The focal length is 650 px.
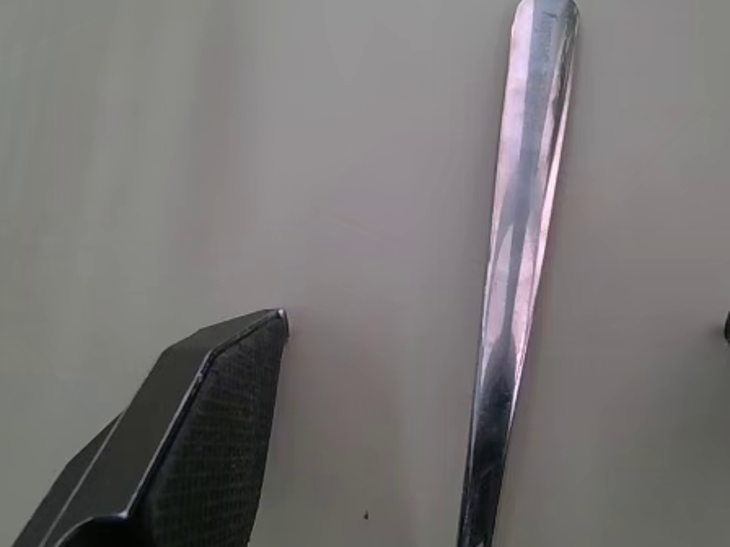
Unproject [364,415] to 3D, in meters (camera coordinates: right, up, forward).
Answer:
(0.000, -0.022, 0.100)

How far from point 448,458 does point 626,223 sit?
0.046 m

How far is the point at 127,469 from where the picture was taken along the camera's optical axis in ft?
0.202

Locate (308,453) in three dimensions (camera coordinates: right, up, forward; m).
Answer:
(-0.008, -0.028, 0.099)

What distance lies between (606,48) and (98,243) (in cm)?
9.4

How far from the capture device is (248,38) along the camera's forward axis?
0.121 meters

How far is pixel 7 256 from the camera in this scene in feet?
0.385

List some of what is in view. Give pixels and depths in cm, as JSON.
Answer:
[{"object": "metal spoon", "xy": [518, 269], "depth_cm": 9.8}]

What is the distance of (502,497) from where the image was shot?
9.3 centimetres

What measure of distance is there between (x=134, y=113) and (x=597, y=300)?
88 millimetres

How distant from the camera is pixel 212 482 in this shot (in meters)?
0.071

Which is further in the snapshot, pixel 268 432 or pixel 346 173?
pixel 346 173

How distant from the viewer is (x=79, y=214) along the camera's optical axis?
118 millimetres

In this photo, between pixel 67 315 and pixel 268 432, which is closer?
pixel 268 432

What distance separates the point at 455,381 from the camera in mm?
98

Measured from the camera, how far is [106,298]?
0.113m

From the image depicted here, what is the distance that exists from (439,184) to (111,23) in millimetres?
73
